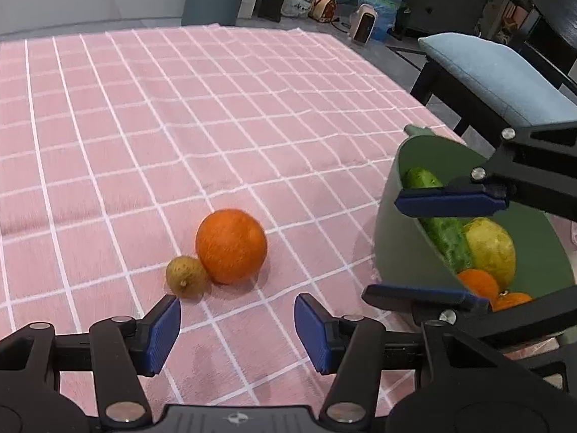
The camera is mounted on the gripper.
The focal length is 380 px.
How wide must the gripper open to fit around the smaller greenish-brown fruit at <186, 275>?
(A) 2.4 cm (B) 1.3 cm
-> (A)
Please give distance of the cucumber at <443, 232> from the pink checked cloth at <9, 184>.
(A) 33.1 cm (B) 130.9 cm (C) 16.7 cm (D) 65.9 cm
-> (A)
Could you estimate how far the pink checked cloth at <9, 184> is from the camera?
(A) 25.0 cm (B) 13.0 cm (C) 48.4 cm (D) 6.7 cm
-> (A)
